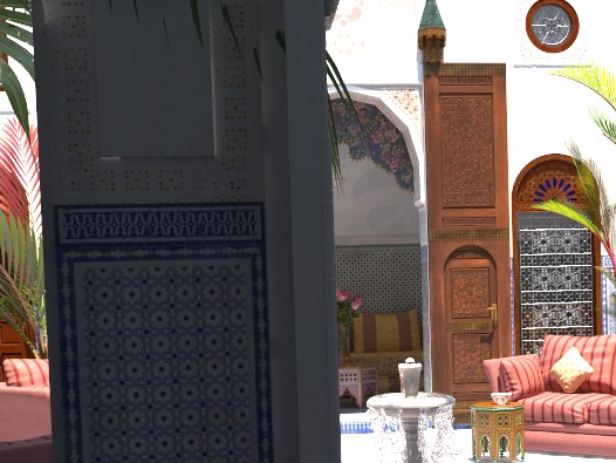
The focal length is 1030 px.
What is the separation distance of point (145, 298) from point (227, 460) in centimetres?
42

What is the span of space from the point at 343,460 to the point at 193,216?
380cm

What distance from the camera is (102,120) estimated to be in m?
2.41

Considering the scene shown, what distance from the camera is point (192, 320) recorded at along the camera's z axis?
2400 mm

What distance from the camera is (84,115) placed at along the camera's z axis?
7.92 feet

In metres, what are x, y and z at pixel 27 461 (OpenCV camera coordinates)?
(-0.85, 0.70, 3.12)

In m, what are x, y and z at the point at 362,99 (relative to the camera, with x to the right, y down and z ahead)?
(0.39, -0.91, 7.31)

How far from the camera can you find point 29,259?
5.81m

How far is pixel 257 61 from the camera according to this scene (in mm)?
2434

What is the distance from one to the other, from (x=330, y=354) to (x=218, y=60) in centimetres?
76

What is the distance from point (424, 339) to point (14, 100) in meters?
4.13

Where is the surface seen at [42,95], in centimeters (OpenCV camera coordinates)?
(-58, -29, 235)

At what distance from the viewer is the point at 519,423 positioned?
18.4 ft

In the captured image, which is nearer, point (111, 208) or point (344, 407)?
point (111, 208)

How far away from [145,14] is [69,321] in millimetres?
716

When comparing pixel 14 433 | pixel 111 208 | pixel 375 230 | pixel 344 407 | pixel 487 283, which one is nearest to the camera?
pixel 111 208

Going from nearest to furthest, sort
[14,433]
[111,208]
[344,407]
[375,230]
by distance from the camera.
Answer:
1. [111,208]
2. [14,433]
3. [344,407]
4. [375,230]

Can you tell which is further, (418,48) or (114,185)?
(418,48)

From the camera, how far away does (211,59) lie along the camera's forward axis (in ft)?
8.00

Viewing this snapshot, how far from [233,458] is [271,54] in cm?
95

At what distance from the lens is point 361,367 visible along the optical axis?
7811 mm

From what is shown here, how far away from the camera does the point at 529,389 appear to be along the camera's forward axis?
6.02 meters

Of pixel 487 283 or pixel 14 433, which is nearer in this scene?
pixel 14 433
